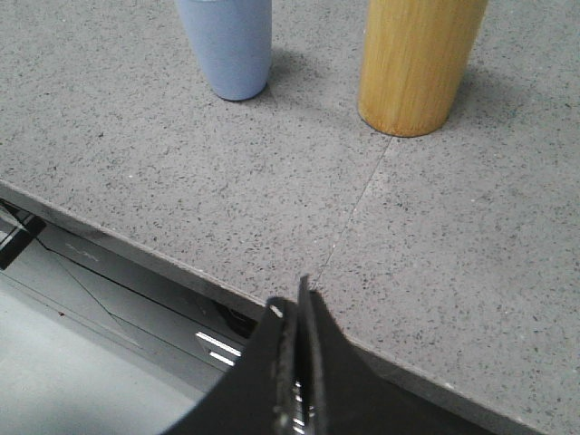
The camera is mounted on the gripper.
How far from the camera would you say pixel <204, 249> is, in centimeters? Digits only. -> 31.8
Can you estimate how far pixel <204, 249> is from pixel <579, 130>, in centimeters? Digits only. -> 31.7
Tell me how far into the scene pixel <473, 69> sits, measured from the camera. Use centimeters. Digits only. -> 42.0
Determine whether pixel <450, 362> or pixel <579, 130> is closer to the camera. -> pixel <450, 362>
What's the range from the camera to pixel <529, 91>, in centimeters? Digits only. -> 40.0
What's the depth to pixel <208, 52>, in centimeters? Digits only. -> 36.1
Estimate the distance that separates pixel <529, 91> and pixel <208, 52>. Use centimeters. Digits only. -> 28.2
